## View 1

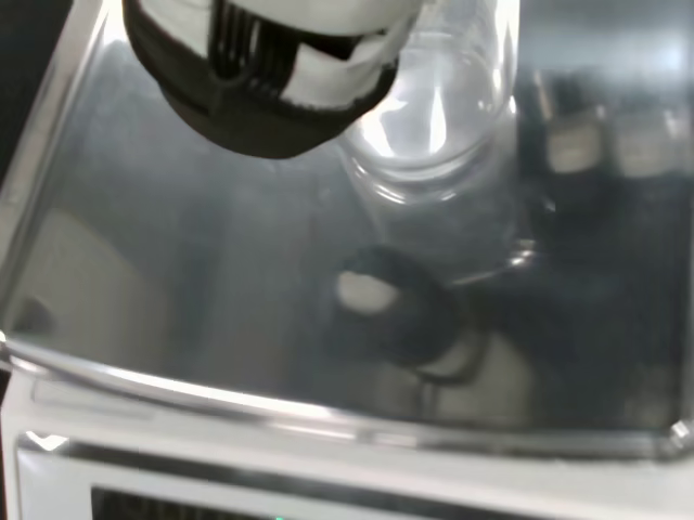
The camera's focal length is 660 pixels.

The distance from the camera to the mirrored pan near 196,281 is 17.8 cm.
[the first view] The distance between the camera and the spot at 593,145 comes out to 16.9 cm.
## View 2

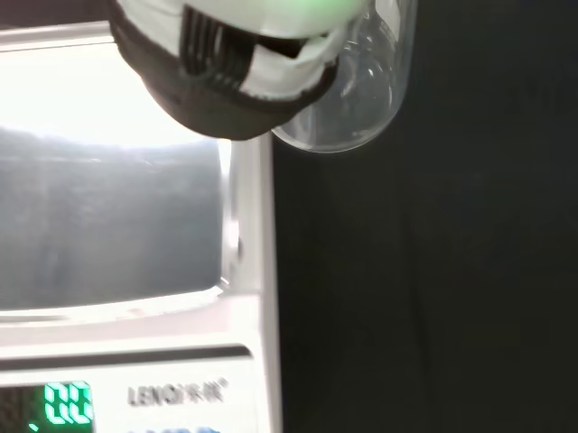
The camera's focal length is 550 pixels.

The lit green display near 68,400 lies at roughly 25.9 cm from the camera.
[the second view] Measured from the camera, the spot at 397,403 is 29.4 cm away.
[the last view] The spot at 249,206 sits 27.0 cm from the camera.
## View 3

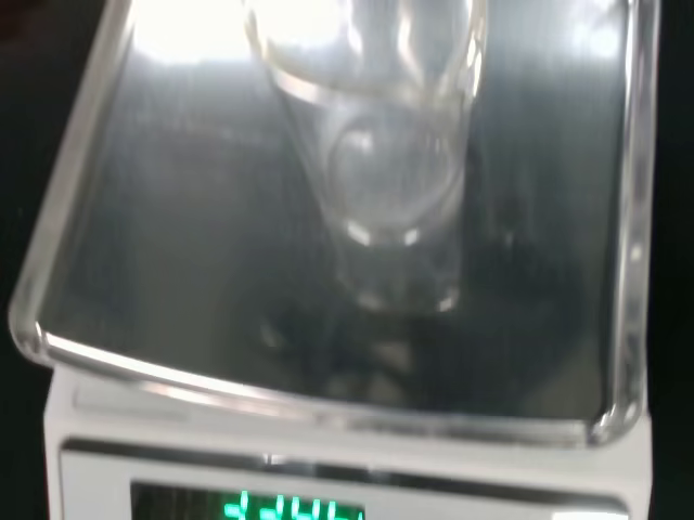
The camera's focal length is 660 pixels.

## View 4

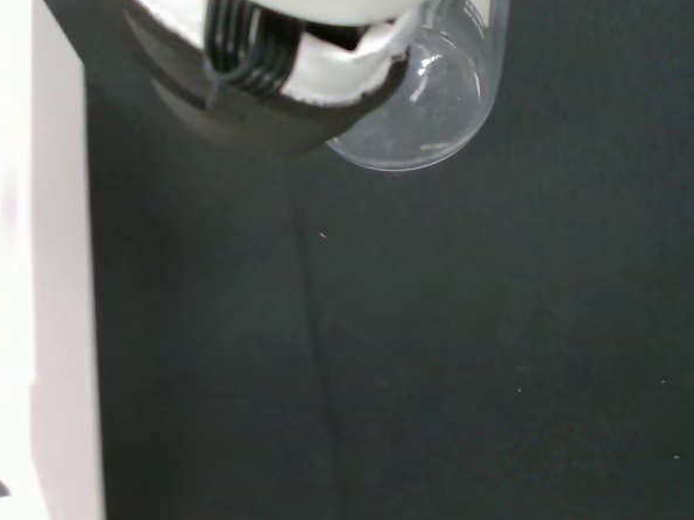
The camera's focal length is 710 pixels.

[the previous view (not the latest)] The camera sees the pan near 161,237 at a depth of 21.9 cm.
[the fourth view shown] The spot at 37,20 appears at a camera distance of 25.2 cm.
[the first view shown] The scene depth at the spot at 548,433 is 14.7 cm.
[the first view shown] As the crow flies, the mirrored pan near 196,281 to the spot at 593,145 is 10.9 cm.
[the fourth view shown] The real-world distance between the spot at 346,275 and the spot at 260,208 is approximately 4.3 cm.
